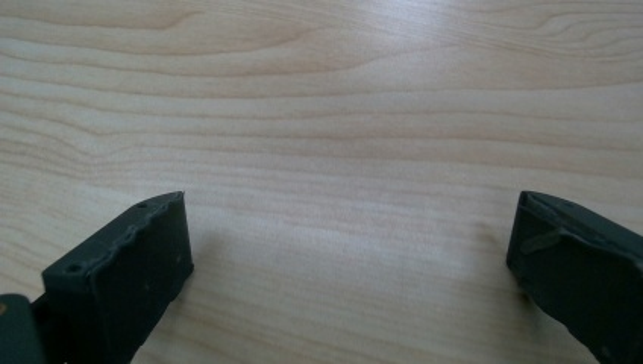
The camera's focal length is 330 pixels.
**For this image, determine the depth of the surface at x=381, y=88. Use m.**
0.124 meters

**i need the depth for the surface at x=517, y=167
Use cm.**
10.9 centimeters

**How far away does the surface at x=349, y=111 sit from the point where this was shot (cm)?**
11.9 centimeters

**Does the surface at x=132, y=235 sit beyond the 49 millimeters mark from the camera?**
yes

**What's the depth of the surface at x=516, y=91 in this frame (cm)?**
12.2 centimeters

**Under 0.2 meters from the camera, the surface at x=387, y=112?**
yes

